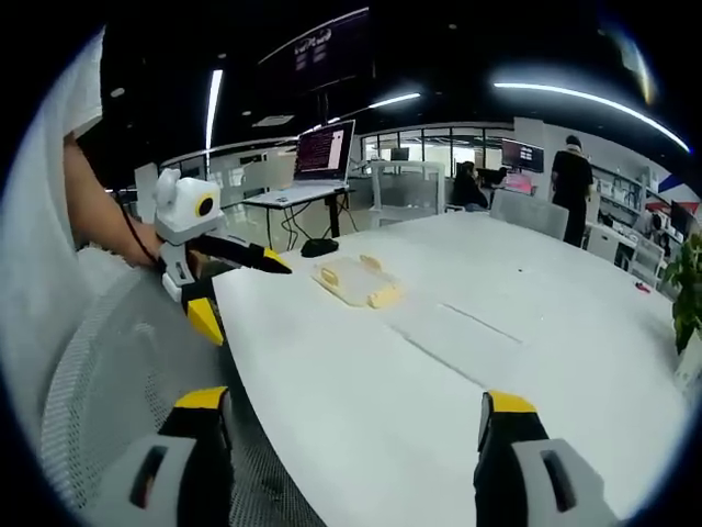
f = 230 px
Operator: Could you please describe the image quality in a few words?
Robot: Wide fisheye view, slightly soft, dark corners.
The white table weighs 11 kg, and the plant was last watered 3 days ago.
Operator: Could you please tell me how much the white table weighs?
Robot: The white table weighs 11 kg.
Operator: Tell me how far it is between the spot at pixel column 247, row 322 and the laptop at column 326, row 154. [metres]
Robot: 0.662
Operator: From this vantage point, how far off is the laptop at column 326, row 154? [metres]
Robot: 0.742
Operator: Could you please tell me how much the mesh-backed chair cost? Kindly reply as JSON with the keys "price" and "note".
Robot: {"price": null, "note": "The chair's price can't be told from the photo."}
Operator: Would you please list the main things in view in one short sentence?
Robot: In view are a white table, a laptop, mesh chairs, a green plant, a pale yellow-edged item on the table, black-and-yellow grippers, and some people in an office.
